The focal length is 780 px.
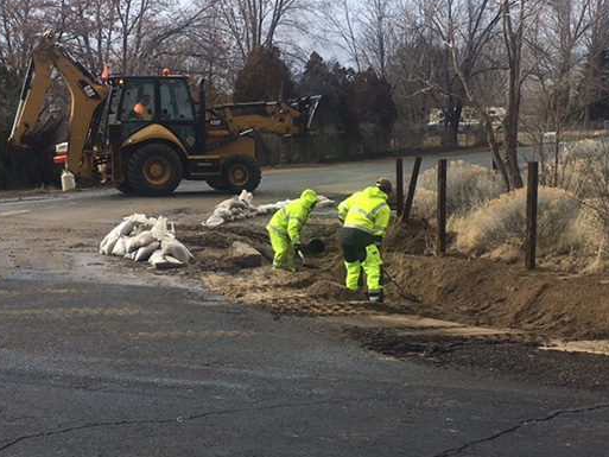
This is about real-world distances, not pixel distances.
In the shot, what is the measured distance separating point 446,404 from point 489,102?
14.1 metres

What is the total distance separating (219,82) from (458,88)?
1380cm

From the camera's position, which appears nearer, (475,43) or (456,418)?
(456,418)

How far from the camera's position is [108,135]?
1852 cm

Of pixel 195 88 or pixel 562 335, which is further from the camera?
pixel 195 88

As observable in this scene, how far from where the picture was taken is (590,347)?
7.04 meters

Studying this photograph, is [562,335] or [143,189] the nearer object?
[562,335]

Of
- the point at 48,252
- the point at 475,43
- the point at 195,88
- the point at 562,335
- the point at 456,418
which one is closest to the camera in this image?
the point at 456,418

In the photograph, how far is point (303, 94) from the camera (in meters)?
40.6

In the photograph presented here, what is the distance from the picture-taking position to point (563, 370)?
6.14m

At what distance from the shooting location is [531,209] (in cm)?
969

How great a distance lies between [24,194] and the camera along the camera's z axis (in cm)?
2215

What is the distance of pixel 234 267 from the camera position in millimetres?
10454

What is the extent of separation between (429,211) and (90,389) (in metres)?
9.60

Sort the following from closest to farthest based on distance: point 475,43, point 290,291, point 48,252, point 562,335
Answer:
point 562,335, point 290,291, point 48,252, point 475,43

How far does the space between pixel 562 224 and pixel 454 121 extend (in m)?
37.2

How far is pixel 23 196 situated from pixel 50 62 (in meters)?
4.25

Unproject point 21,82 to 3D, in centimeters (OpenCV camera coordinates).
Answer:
(-1016, -525, 2791)

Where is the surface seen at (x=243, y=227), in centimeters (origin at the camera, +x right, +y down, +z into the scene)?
(-108, -2, 1388)

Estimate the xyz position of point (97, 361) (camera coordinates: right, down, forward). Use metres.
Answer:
(-1.66, 1.07, 6.24)

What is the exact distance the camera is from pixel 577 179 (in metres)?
13.4

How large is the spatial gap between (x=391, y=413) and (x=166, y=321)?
3.13m

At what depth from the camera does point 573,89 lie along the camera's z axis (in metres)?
15.1
